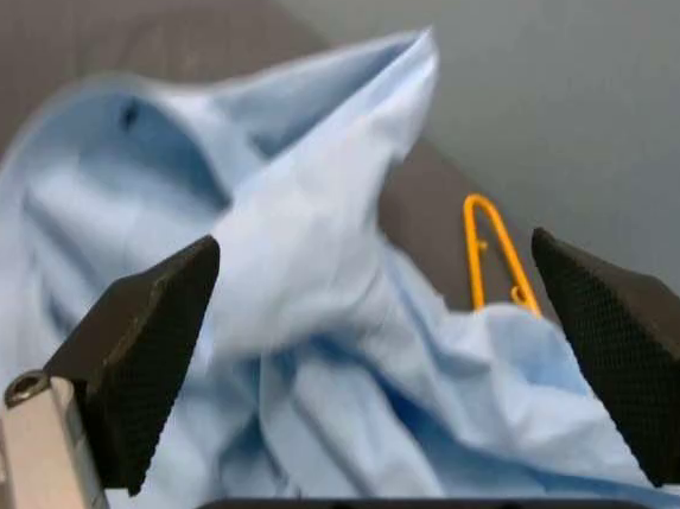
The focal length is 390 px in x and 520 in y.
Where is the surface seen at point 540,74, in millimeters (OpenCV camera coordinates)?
(251, -169, 475)

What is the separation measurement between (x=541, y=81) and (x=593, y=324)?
1.517ft

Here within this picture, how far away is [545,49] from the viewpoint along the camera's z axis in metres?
0.463

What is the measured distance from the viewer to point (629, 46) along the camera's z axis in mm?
417

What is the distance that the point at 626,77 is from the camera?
0.427 meters

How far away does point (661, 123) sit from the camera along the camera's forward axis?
0.422m

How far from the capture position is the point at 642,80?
1.376 feet

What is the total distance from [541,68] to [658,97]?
0.123 m

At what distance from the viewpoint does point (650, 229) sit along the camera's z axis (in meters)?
0.458

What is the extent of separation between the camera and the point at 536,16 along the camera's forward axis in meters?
0.458

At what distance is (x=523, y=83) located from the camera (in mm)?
488

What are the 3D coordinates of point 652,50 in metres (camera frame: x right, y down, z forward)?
(0.337, -0.165, 0.407)

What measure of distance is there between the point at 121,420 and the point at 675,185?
562 mm

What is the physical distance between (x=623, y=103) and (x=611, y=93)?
0.62 inches

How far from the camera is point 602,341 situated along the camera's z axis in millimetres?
90

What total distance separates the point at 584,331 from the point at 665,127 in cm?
45.9

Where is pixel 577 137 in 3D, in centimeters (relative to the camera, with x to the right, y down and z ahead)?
(29.6, -11.0, 47.3)

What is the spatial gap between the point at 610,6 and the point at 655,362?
0.469 m
